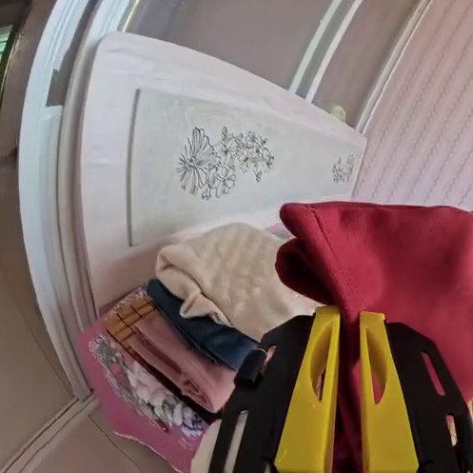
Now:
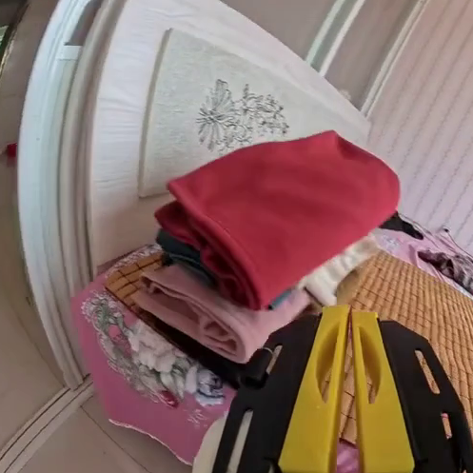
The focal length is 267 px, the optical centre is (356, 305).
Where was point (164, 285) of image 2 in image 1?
[152, 340]
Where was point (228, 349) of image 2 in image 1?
[201, 401]
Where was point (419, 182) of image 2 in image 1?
[415, 197]
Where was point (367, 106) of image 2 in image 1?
[363, 121]
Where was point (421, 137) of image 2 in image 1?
[418, 149]
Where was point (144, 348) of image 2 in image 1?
[140, 385]
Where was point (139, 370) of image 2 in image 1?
[138, 402]
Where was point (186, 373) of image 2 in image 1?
[173, 409]
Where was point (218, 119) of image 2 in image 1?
[198, 165]
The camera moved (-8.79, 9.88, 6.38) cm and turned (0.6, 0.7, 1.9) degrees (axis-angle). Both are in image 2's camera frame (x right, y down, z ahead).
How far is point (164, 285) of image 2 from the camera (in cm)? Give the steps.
Same point in image 1: (152, 340)
Lens distortion: too large to triangulate
Depth ≈ 29.0 cm
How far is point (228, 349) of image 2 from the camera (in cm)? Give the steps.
Same point in image 1: (201, 401)
Lens distortion: too large to triangulate
Depth ≈ 26.6 cm
